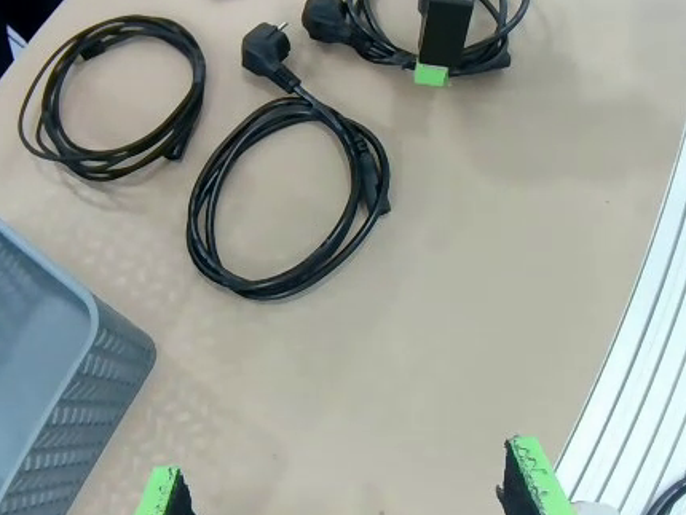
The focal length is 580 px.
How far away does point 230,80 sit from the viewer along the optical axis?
1.548ft

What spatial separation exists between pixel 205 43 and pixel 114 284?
8.91 inches

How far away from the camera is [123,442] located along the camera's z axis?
1.296ft

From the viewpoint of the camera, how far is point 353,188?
425mm

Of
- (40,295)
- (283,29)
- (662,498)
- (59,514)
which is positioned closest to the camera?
(59,514)

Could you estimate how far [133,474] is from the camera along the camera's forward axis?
15.29 inches

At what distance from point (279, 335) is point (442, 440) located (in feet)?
0.459

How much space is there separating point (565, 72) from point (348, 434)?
1.173ft

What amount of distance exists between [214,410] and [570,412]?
262 millimetres

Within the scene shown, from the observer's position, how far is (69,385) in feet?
0.928

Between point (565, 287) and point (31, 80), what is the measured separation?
1.679 feet

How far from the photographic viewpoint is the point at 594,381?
0.401 meters

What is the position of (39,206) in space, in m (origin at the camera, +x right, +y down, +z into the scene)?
(-0.260, -0.046, 0.447)

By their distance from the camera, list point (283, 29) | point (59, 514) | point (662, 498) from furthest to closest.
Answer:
point (662, 498) > point (283, 29) > point (59, 514)

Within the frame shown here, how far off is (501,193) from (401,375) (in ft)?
0.533

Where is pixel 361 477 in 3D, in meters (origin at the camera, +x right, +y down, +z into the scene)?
(0.013, 0.155, 0.387)

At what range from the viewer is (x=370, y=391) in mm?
402

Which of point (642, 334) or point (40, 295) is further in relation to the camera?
point (642, 334)

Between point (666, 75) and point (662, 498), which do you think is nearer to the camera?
point (666, 75)

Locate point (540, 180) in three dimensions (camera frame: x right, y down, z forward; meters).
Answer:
(0.158, -0.063, 0.443)

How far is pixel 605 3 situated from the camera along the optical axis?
493 millimetres

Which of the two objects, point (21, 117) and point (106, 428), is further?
point (21, 117)

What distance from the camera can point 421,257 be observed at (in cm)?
42.8
